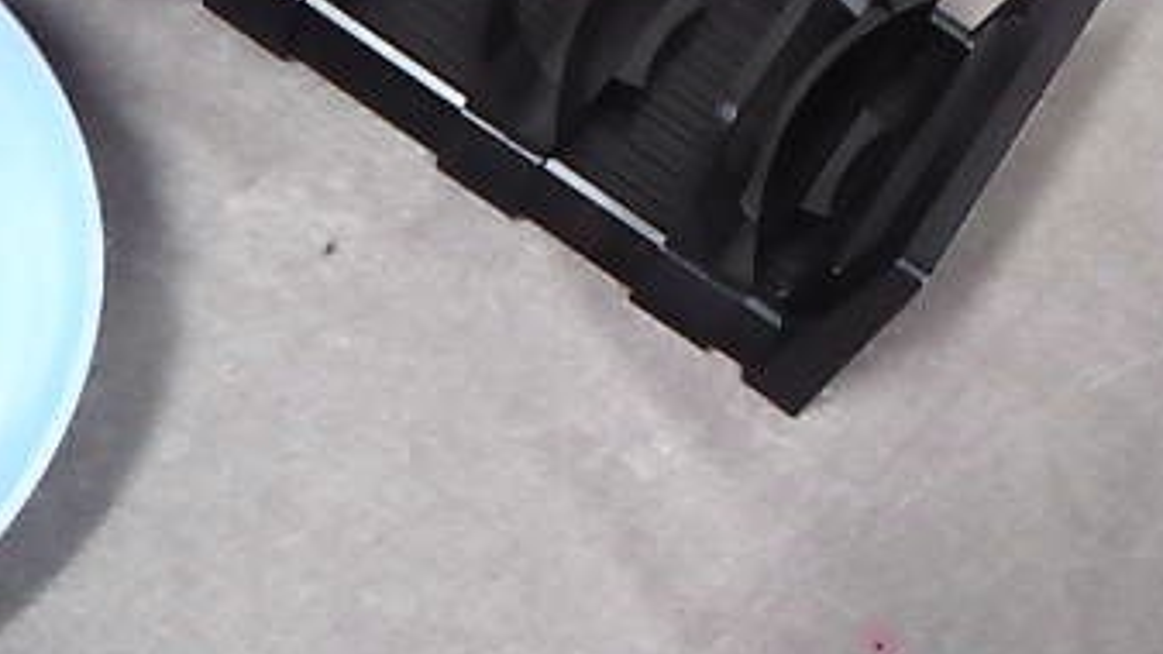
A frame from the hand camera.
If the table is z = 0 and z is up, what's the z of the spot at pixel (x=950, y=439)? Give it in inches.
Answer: roughly 0.0 inches
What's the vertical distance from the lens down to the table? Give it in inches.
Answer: roughly 13.2 inches
